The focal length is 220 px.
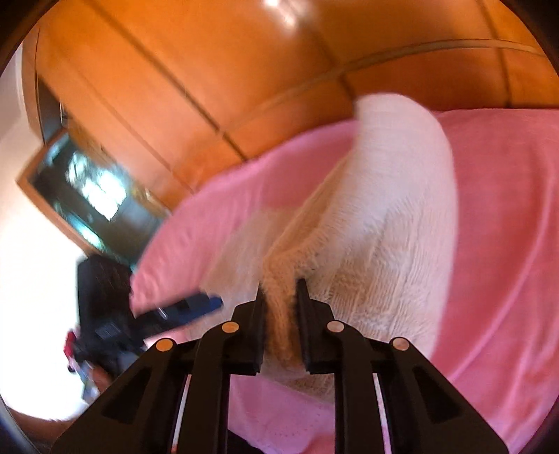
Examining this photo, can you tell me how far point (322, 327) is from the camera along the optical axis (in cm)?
8.0

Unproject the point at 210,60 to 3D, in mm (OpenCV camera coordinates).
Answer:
(-143, -397, 358)

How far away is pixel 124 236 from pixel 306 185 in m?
2.763

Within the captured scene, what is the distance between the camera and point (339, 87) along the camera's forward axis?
1.141ft

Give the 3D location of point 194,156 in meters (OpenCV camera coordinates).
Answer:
(-0.271, -0.267, 0.676)

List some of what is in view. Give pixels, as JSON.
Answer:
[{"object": "sweater", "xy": [384, 217]}, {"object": "pink blanket", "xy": [507, 210]}]

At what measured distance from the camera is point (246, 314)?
0.095 metres

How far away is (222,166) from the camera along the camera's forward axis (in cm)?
68.2

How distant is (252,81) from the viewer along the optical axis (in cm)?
39.7

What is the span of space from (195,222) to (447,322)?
2.240ft

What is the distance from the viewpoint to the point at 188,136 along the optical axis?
0.599m

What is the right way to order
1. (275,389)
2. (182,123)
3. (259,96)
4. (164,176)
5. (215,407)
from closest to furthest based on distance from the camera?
(215,407), (275,389), (259,96), (182,123), (164,176)

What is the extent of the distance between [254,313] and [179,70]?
23.17 inches

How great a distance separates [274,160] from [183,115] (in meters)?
0.309

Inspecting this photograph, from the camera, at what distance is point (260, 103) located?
1.470 feet

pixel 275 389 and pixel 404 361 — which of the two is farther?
pixel 275 389

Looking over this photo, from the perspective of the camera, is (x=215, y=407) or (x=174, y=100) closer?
(x=215, y=407)

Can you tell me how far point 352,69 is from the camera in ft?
0.983
